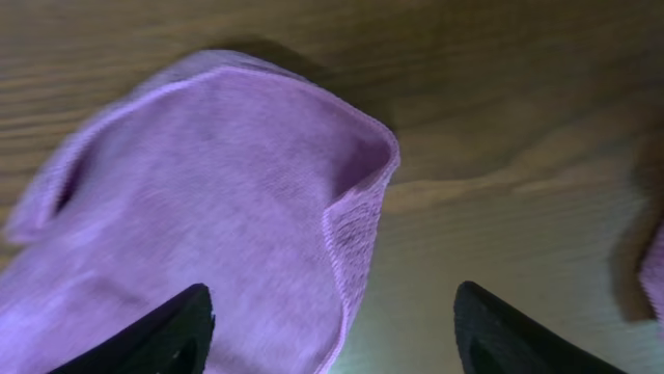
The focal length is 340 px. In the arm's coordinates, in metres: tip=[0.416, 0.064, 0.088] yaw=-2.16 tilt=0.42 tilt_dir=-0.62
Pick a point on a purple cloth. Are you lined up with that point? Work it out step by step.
Purple cloth: pixel (213, 186)
Spot straight below the gripper: (327, 245)
Error right in the image ≈ -0.063 m
Error up in the image ≈ 0.033 m
Image right, in the arm's axes = (cos(yaw), sin(yaw)) = (cos(-2.16), sin(-2.16)) = (-0.556, -0.831)
Image up, in the arm's axes = (-sin(yaw), cos(yaw)) = (0.831, -0.556)
Move = error right * image right + error up * image up = -0.063 * (-0.556, -0.831) + 0.033 * (0.831, -0.556) = (0.062, 0.034) m
Target = tip + move = (0.416, 0.064) + (0.062, 0.034) = (0.478, 0.098) m
Length of the move = sqrt(0.062^2 + 0.034^2) = 0.071 m
Lined up (within 0.02 m)? 0.071 >= 0.02, so no
